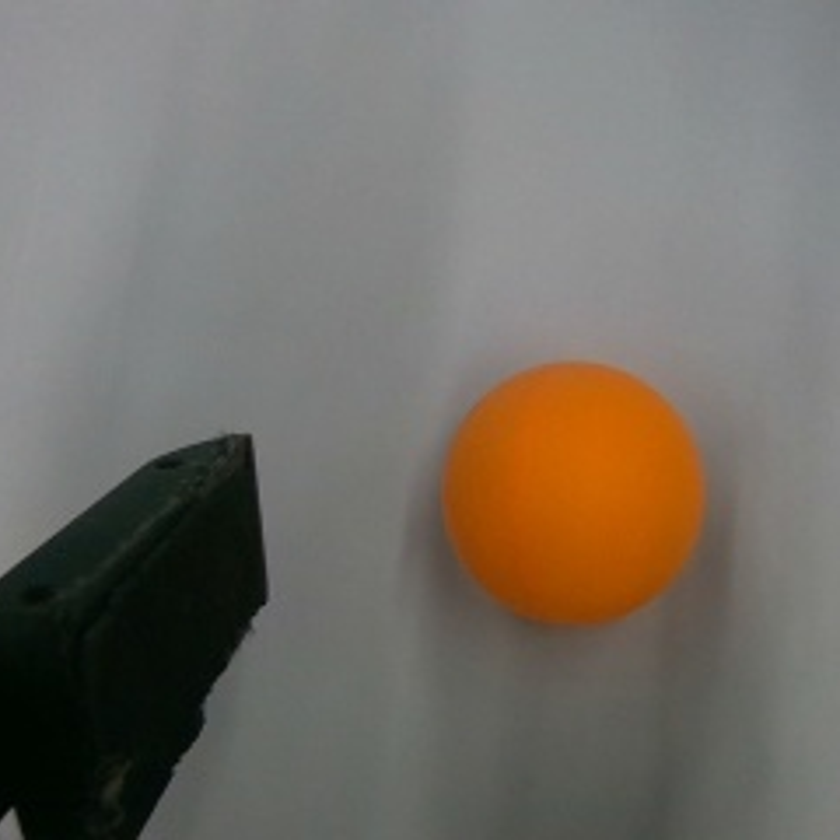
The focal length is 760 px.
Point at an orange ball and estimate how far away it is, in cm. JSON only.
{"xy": [572, 488], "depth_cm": 10.3}
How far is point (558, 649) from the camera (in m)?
0.136
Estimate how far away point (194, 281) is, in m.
0.153
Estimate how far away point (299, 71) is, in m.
0.160
